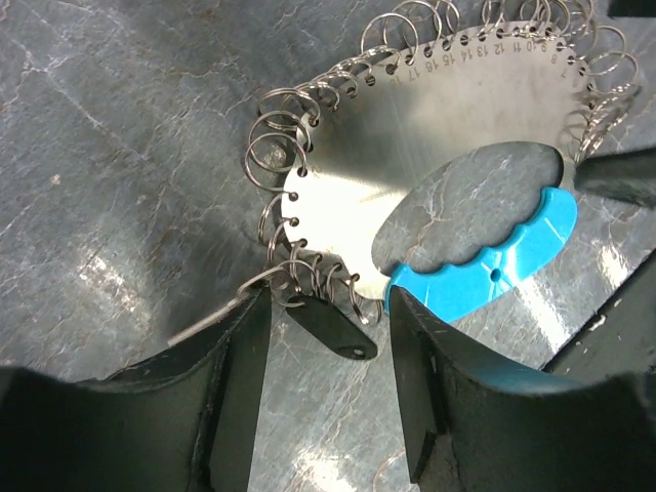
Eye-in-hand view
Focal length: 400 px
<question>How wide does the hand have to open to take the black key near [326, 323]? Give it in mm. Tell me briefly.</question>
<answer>For the black key near [326, 323], the width is 15 millimeters.</answer>
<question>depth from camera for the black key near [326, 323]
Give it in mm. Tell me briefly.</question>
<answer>From the viewpoint of this photo, the black key near [326, 323] is 168 millimeters away.</answer>
